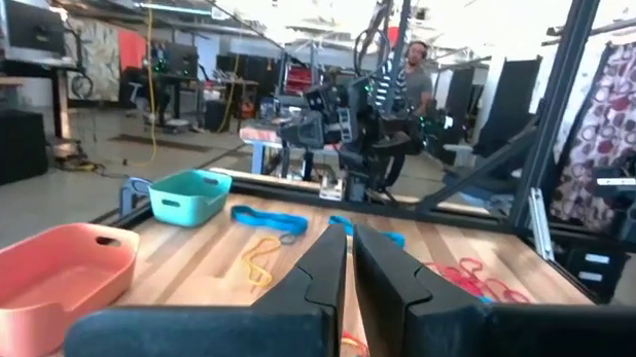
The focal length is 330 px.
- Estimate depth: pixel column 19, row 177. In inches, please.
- It's roughly 114.2 inches from the lens.
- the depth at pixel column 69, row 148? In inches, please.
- 142.4 inches or so.
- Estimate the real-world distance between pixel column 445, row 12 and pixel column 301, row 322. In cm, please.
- Roughly 514.1 centimeters.
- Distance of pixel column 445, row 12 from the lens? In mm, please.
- The depth is 4368 millimeters.
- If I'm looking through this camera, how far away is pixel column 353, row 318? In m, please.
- Looks like 0.393 meters.
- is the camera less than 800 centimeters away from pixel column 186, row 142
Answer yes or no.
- yes
